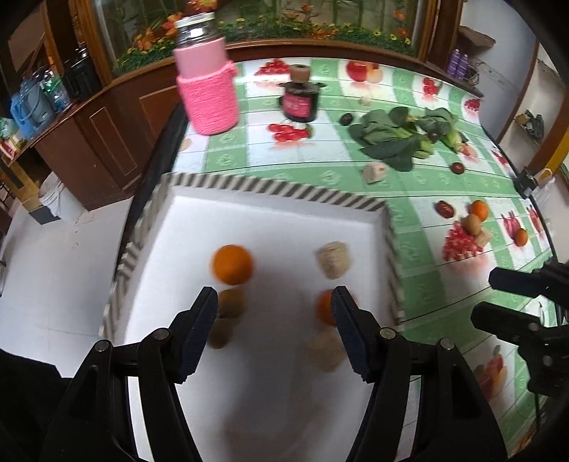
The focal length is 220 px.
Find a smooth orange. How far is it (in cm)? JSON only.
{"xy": [232, 263], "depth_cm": 16.1}
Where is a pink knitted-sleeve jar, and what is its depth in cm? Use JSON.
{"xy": [208, 97], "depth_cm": 24.2}
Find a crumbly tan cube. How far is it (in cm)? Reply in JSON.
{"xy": [334, 260], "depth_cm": 16.9}
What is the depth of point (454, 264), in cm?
19.0
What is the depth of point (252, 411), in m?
0.129
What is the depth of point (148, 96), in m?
0.842
